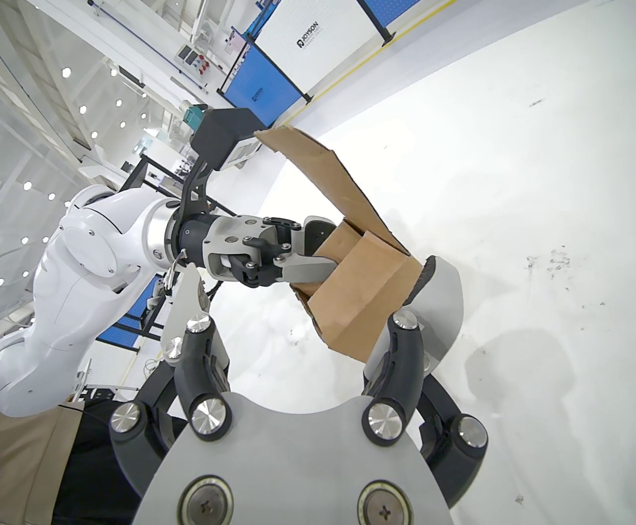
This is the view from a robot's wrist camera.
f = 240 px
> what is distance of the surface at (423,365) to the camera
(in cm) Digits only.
7.4
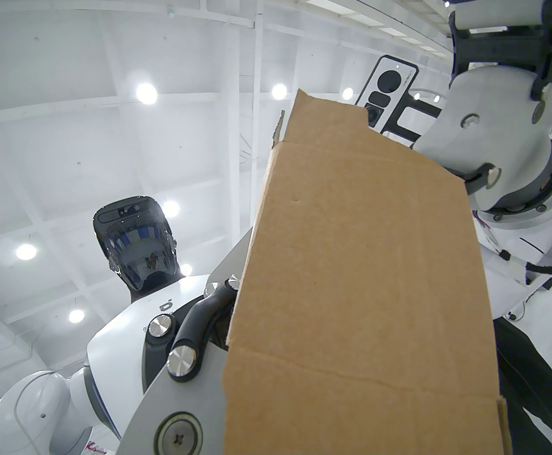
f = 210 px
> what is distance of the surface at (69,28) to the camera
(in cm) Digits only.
225.2
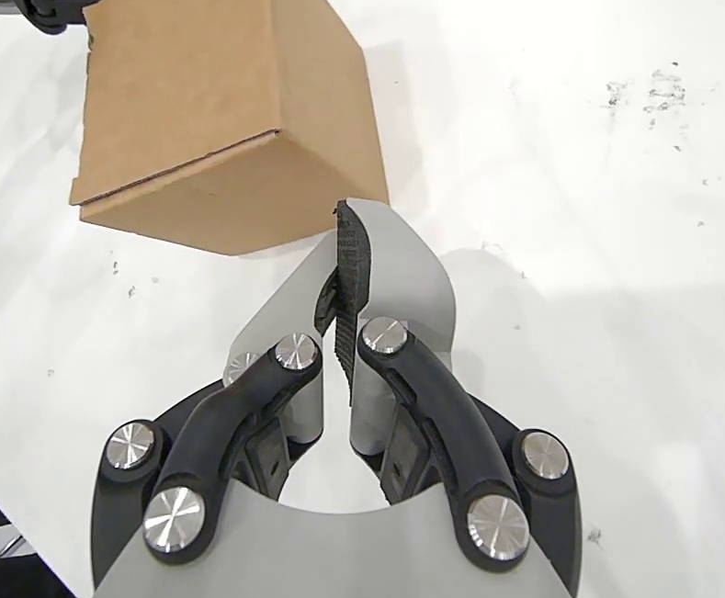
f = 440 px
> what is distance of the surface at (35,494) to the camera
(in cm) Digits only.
24.4
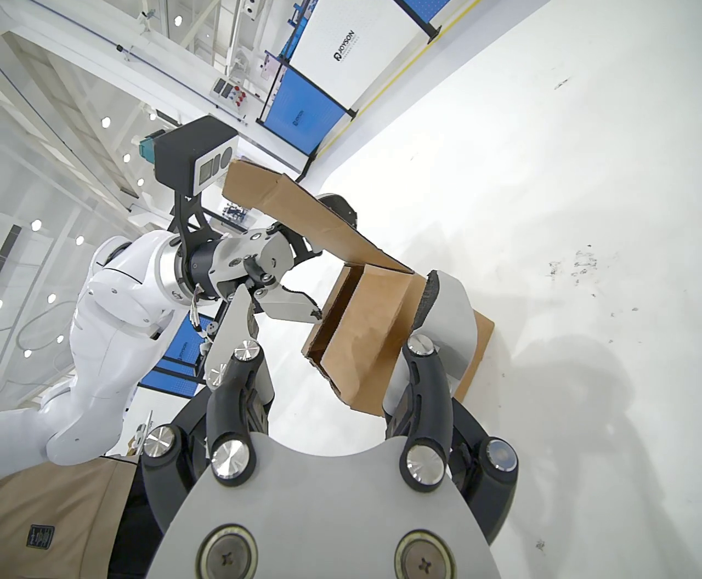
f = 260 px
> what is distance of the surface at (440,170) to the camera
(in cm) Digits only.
28.4
